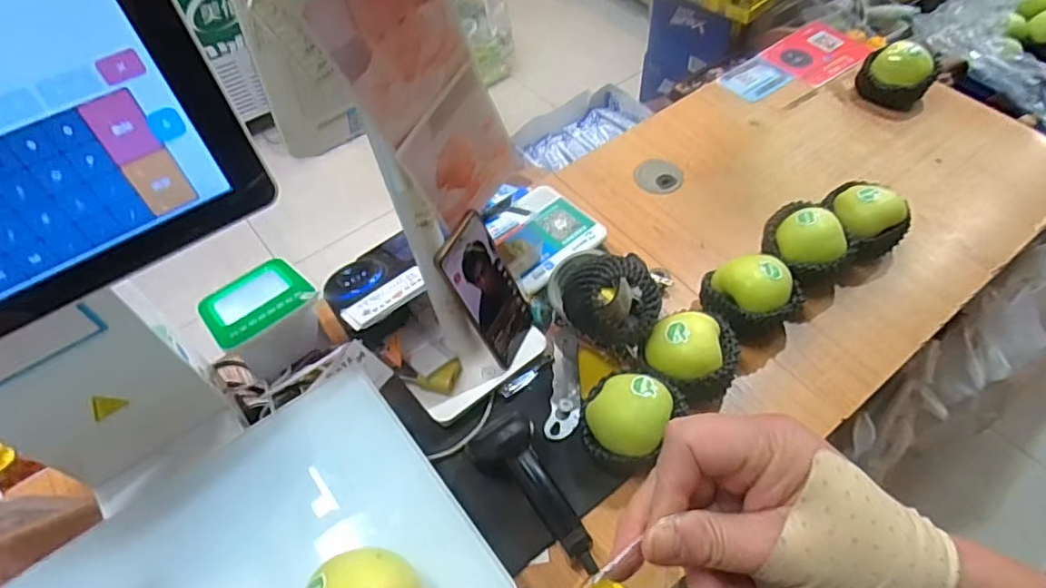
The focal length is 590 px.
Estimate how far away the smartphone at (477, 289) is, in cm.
59.0
